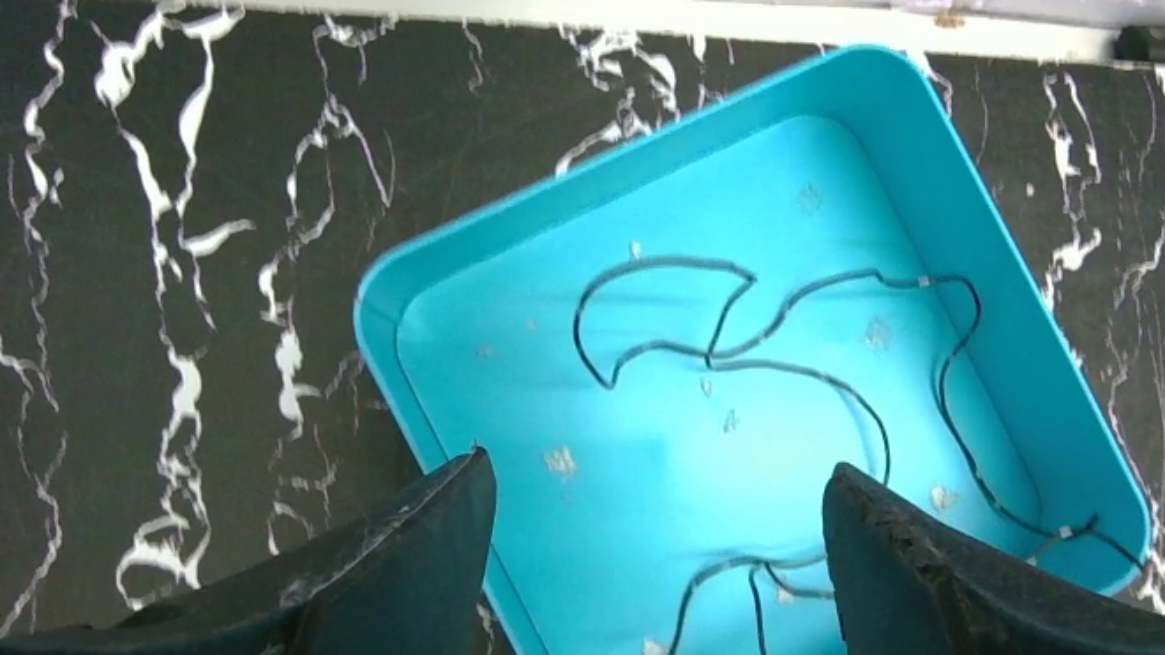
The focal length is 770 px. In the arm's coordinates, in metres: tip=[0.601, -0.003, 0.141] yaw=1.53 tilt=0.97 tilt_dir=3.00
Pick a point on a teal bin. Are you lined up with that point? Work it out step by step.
Teal bin: at (811, 184)
Going straight down, the gripper lands at: (610, 461)
Error right in the image ≈ 0.072 m
Error up in the image ≈ 0.101 m
Image right, in the arm's axes = (cos(yaw), sin(yaw)) = (cos(1.53), sin(1.53)) = (0.041, 0.999)
Image up, in the arm's axes = (-sin(yaw), cos(yaw)) = (-0.999, 0.041)
Move = error right × image right + error up × image up = 0.072 × (0.041, 0.999) + 0.101 × (-0.999, 0.041) = (-0.098, 0.076) m
Target = tip + move = (0.601, -0.003) + (-0.098, 0.076) = (0.503, 0.073) m
Distance to move = √((-0.098)² + 0.076²) = 0.124 m
Lined up (within 0.02 m)? 0.124 ≥ 0.02, so no
